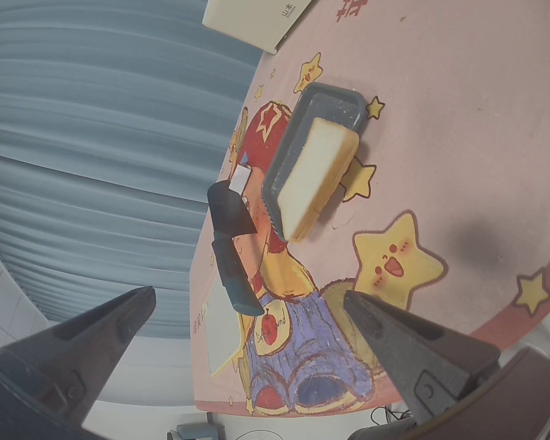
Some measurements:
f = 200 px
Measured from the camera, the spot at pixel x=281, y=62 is 28.9 cm away.
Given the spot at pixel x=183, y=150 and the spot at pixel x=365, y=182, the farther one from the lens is the spot at pixel x=183, y=150.
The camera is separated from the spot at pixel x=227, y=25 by 24.5 cm.
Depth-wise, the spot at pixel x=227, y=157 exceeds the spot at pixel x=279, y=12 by 31.0 cm.
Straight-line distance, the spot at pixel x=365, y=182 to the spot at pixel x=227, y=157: 45.9 cm.
